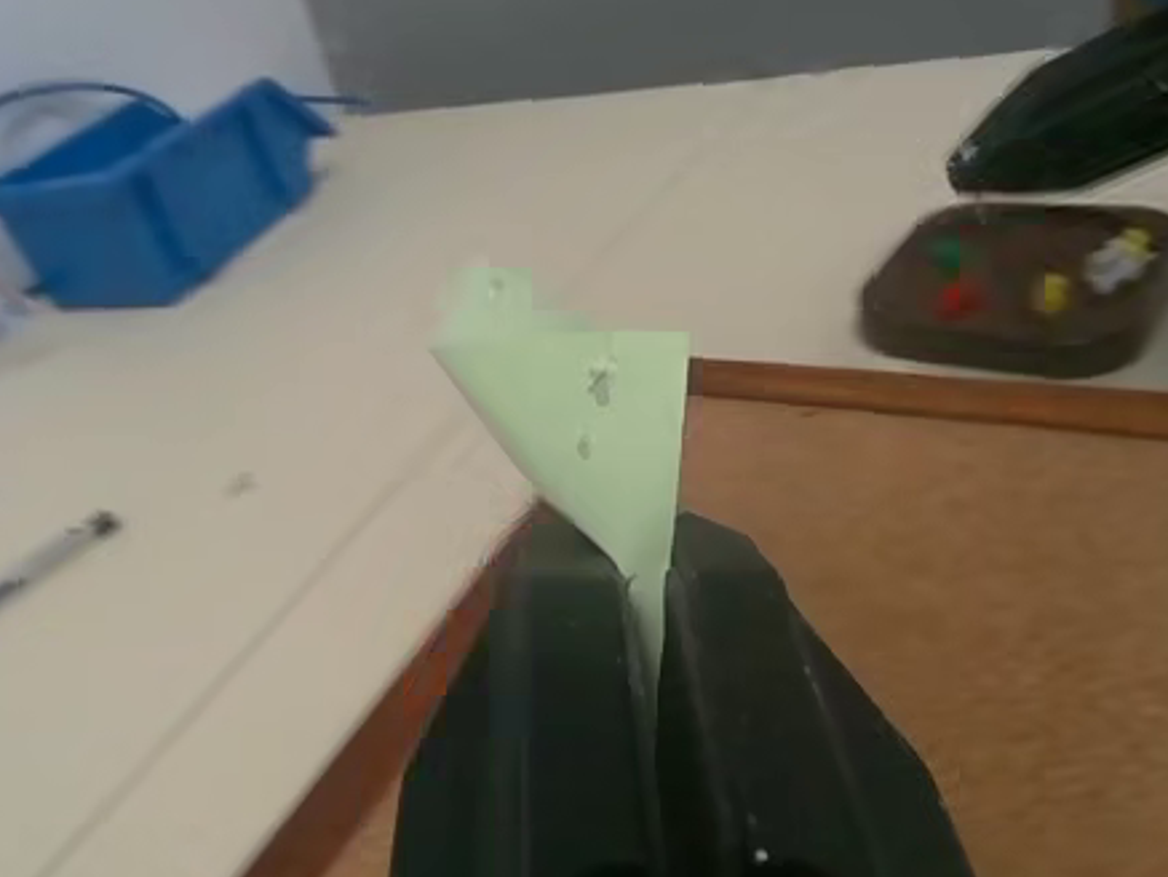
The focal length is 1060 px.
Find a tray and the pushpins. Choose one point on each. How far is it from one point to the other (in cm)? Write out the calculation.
Tray: at (1014, 351), depth: about 32.3 cm
Pushpins: at (958, 295), depth: about 35.1 cm
Offset in the image plane: about 2.2 cm
Depth offset = 35.1 - 32.3 = 2.8 cm
Total distance = sqrt(offset in the image plane^2 + depth offset^2) = sqrt(2.2^2 + 2.8^2) = 3.6 cm
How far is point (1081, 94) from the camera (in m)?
0.252
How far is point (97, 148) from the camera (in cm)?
69.3
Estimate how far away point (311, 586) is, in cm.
35.2
